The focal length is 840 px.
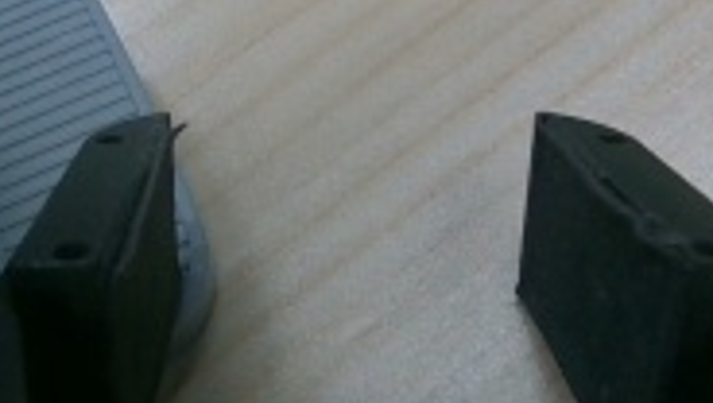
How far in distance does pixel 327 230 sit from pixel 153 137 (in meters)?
0.041

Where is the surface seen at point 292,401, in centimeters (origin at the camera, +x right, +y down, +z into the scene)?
(-0.9, 2.7, 11.6)

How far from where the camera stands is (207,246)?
0.410 ft

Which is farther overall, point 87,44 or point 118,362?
point 87,44

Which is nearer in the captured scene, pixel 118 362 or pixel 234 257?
pixel 118 362

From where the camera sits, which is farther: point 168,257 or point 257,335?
point 257,335

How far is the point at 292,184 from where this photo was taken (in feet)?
0.430

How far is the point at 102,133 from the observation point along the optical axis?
9.3cm

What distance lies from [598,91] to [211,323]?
0.223 ft

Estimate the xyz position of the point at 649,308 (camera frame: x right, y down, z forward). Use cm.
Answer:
(2.5, 0.9, 7.6)

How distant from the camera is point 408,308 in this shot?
0.391ft

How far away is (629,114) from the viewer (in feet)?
0.421

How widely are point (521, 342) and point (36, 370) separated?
6.6 centimetres

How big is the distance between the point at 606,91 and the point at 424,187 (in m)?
0.032

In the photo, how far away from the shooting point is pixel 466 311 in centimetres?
11.8

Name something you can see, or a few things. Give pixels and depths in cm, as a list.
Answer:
- grey ribbed foot pedal (1, 106): 13.2 cm

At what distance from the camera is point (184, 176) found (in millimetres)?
131

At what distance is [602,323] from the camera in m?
0.084
